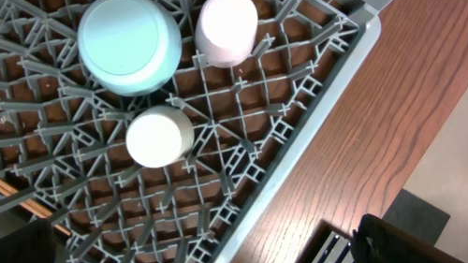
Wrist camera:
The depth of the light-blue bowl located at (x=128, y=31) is 31.8 cm.
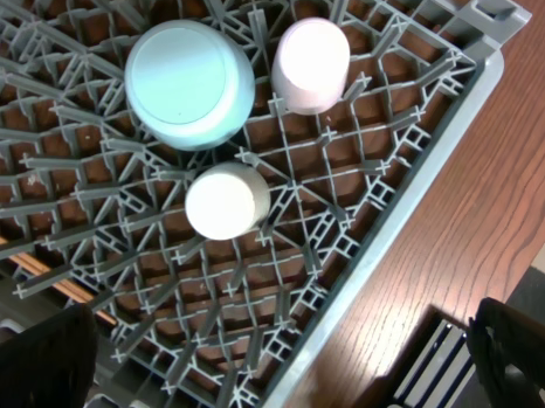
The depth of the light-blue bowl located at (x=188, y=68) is 31.8 cm.
